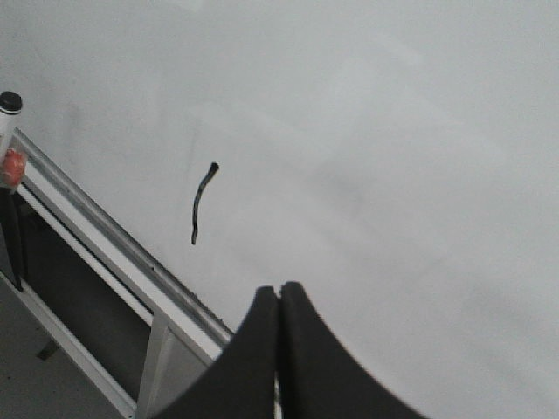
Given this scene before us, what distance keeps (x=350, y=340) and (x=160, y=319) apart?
225 mm

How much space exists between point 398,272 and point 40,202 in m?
0.461

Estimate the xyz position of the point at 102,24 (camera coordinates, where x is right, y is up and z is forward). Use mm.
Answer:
(-120, 117, 287)

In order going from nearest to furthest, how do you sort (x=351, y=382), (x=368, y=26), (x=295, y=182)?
1. (x=351, y=382)
2. (x=368, y=26)
3. (x=295, y=182)

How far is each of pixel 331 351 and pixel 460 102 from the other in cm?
13.2

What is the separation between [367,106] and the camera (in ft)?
0.650

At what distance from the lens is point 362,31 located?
7.32 inches

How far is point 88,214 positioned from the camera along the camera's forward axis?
0.453m

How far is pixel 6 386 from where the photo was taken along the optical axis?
40.21 inches

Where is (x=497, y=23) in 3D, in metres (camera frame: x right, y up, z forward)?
(0.078, 0.064, 0.156)

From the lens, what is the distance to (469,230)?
0.635ft

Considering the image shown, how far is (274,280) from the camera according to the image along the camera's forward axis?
29.3 cm

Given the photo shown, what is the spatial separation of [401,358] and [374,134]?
0.136 metres

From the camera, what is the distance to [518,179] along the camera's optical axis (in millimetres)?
173

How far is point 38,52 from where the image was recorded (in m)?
0.350

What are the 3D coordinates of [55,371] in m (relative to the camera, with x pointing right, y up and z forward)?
(-0.569, -0.428, 1.079)

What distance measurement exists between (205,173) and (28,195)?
346 mm

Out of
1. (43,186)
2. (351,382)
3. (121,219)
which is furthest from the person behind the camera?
(43,186)

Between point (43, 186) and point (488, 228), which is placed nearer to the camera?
point (488, 228)

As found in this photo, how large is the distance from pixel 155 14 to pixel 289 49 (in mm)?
96

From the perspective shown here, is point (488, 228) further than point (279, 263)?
No

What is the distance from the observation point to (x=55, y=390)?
41.30 inches
